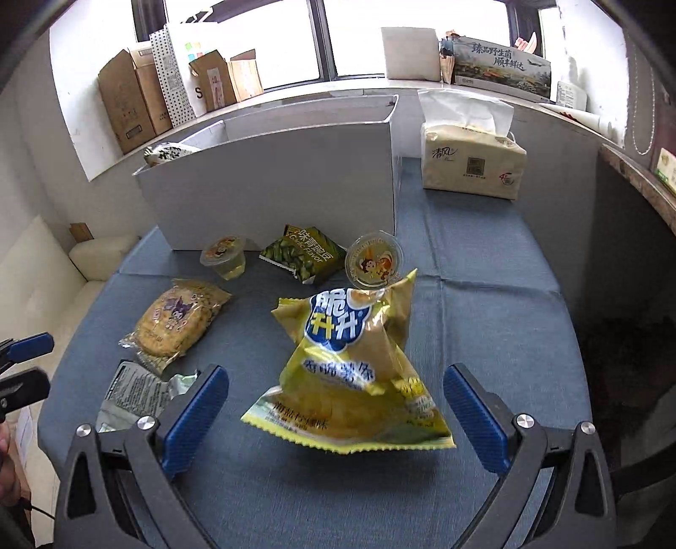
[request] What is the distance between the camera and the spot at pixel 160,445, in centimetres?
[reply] 5.6 cm
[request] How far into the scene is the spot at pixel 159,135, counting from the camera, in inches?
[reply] 23.5 in
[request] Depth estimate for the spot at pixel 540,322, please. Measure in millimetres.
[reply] 159 mm
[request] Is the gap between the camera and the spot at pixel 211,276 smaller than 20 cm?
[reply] No
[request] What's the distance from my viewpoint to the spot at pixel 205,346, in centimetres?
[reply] 19.2 cm
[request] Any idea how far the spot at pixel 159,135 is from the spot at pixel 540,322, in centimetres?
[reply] 101.7 cm
